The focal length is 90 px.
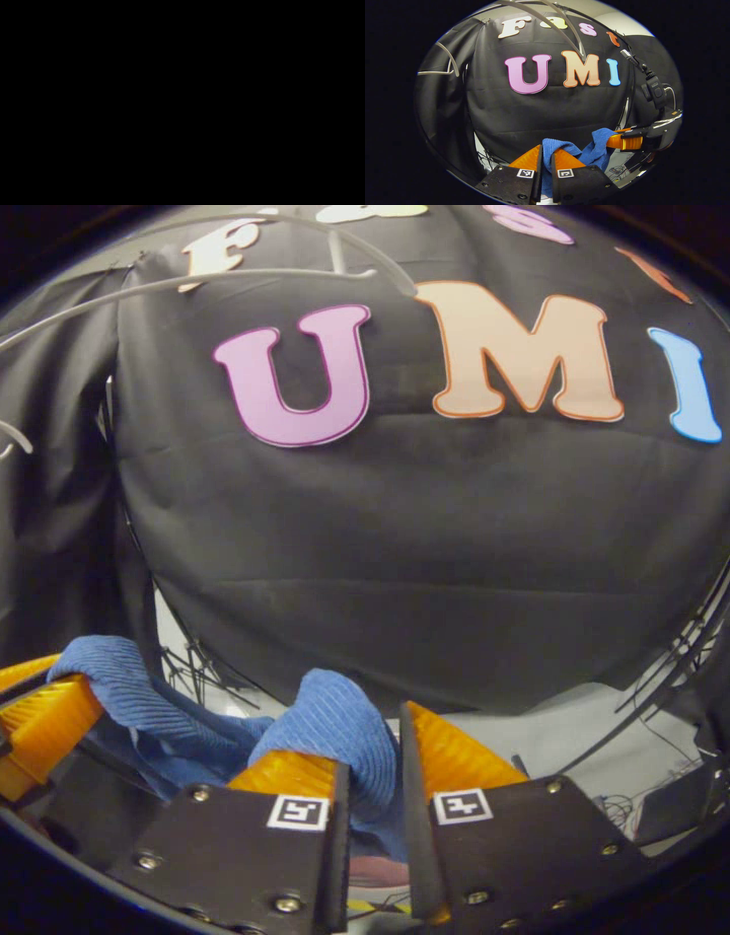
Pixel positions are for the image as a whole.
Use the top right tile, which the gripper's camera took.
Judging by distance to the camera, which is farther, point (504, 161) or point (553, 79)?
point (504, 161)

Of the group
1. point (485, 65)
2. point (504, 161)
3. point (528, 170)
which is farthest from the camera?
point (504, 161)

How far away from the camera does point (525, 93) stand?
572mm

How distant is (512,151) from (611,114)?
1010mm

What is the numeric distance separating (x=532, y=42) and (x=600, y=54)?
1.854 feet

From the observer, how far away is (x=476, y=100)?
0.539 metres

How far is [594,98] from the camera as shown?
629 millimetres

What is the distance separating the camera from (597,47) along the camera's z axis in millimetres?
553

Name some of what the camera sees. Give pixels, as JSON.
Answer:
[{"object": "bare white hanger", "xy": [558, 30]}, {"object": "blue ribbed garment", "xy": [590, 151]}]

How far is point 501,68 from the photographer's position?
0.527 m

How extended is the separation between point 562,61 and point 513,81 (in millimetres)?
354

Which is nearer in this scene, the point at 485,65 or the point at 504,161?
the point at 485,65

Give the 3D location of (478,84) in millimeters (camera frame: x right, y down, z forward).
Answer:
(-509, -163, 521)

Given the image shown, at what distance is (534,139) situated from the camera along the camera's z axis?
0.675 m

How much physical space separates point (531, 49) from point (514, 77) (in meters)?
0.252

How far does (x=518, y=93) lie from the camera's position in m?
0.575

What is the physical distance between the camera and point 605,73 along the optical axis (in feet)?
2.006

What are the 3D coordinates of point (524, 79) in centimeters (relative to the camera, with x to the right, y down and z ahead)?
(-14.9, -18.0, 55.6)
